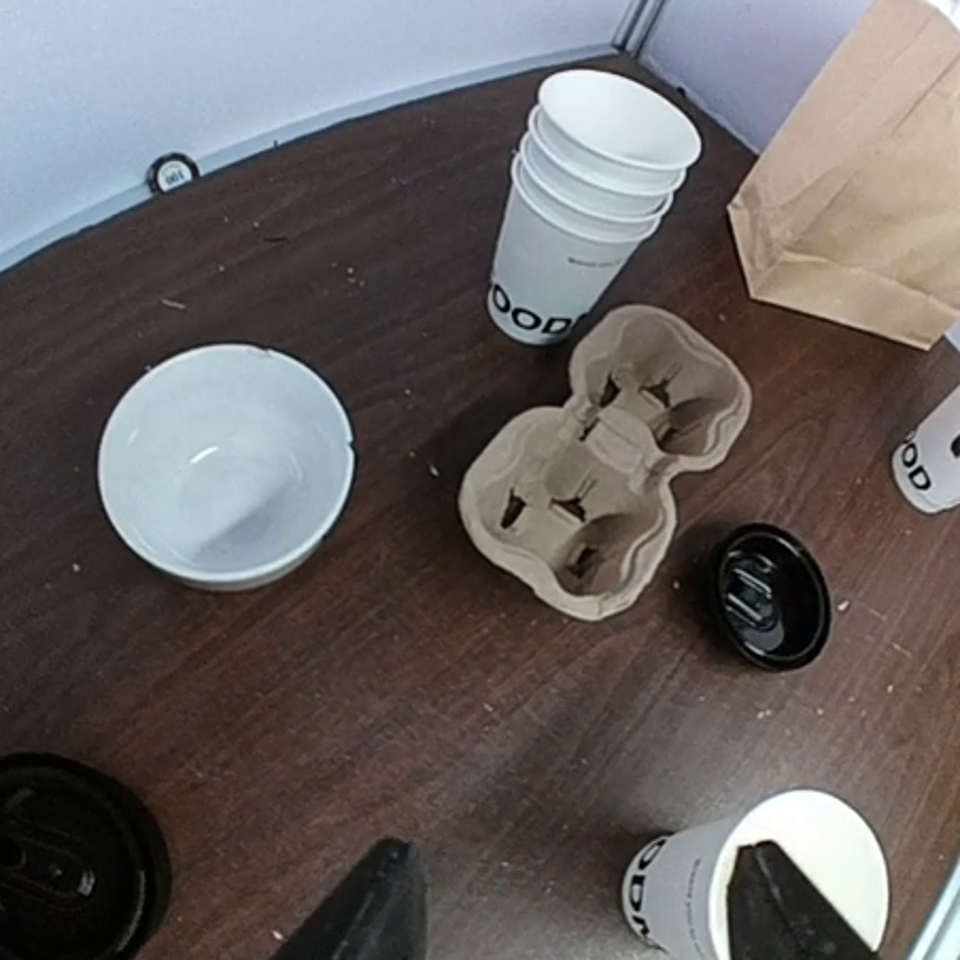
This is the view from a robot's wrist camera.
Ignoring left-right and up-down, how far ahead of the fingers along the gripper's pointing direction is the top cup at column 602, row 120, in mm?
353 millimetres from the fingertips.

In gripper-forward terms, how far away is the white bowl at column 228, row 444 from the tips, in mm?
I'd say 249 millimetres.

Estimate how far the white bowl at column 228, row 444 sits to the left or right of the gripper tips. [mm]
175 millimetres left.

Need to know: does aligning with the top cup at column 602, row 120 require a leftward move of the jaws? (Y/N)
N

